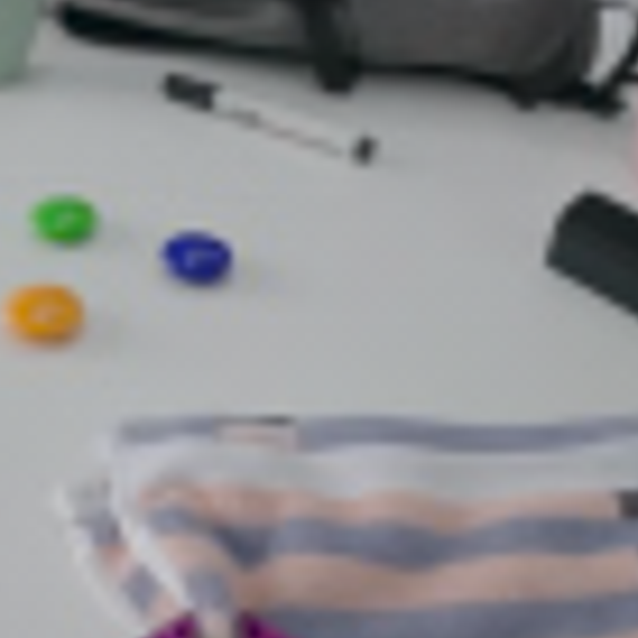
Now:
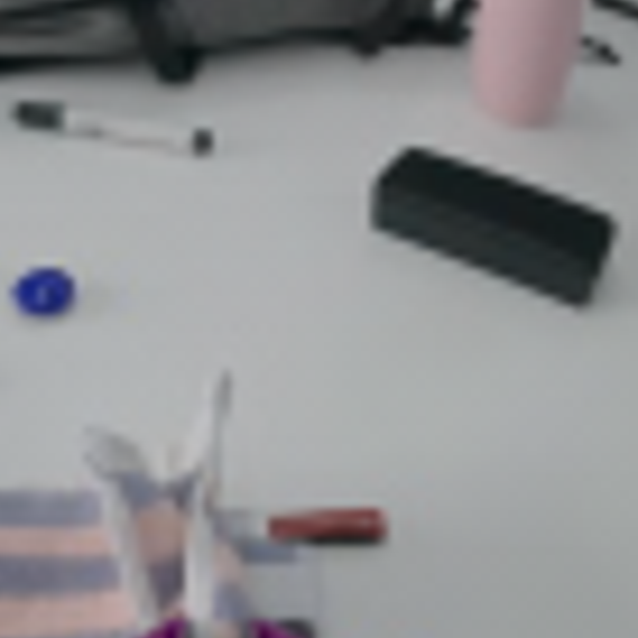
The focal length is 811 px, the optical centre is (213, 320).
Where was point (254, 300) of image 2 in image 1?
[425, 311]
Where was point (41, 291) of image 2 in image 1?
[192, 256]
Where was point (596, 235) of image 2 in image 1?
out of view
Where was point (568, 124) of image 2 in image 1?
out of view
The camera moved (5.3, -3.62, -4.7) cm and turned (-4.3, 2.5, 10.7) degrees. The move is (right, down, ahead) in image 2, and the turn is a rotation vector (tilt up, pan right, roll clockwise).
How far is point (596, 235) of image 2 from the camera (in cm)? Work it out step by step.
In image 1: out of view, so can't triangulate
Depth by eye ~ 38.4 cm
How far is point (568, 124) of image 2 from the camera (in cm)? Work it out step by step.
In image 1: out of view, so can't triangulate
Depth by eye ~ 55.3 cm
